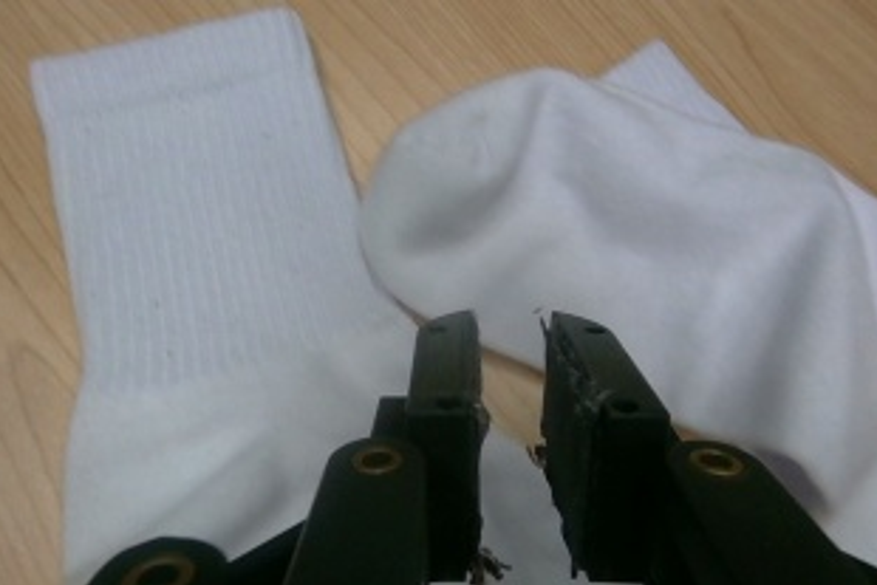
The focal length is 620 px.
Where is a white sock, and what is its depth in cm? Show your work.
Position in the image: (247, 343)
Edge pixels: (77, 309), (377, 291)
Size in pixels = √((377 − 77)² + (309 − 291)²) = 301 px
Real size ≈ 6.9 cm
Depth = focal length × real size ÷ size in pixels = 620 × 6.9 ÷ 301 = 14.2 cm
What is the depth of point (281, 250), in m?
0.15
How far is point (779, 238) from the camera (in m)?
0.14
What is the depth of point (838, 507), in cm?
11.9
